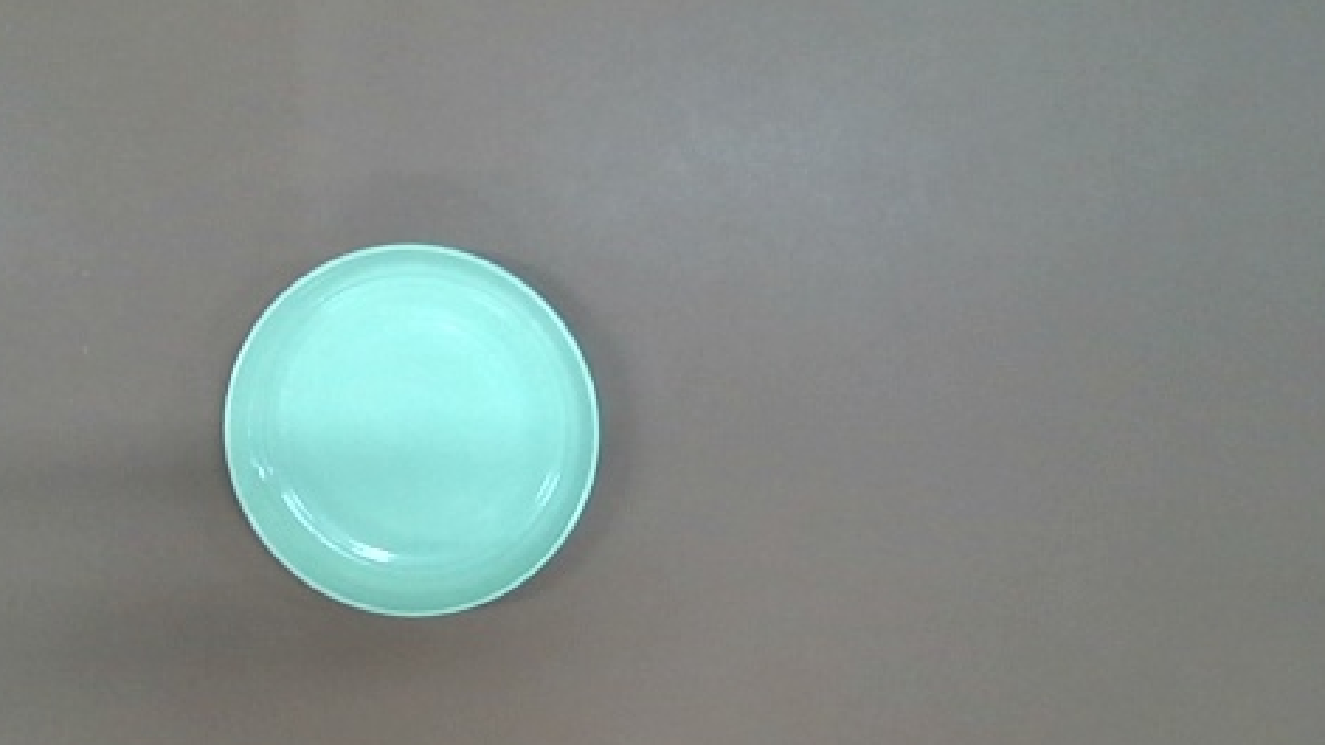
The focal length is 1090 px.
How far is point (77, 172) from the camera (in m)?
0.582
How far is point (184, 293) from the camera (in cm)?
59.1
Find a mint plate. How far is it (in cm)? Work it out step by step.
Position in the image: (414, 431)
Opposite edges: (223, 431), (600, 431)
Span in the image = 600 - 223 = 377 px
Physical span ≈ 20.1 cm
Depth = focal length · physical span / span in the image = 1090 · 20.1 / 377 = 58.1 cm
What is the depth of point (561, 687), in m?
0.623
